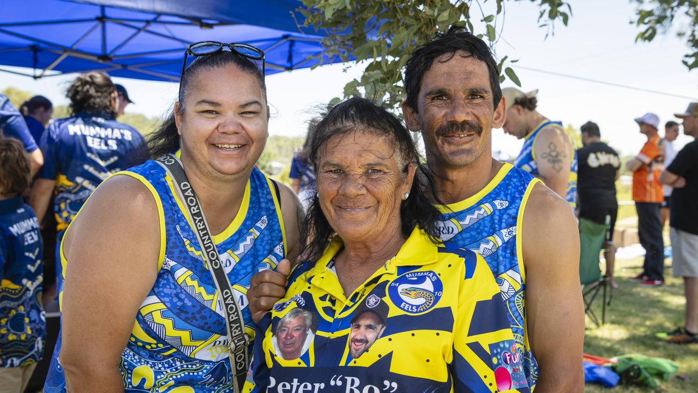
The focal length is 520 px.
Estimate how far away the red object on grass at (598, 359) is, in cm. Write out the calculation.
Opposite edges: (582, 357), (617, 363)
Physical size ≈ 34.2 cm
Size in pixels = √((617 − 582)² + (363 − 357)²) = 36 px
Depth = focal length × physical size ÷ size in pixels = 520 × 34.2 ÷ 36 = 494.0 cm
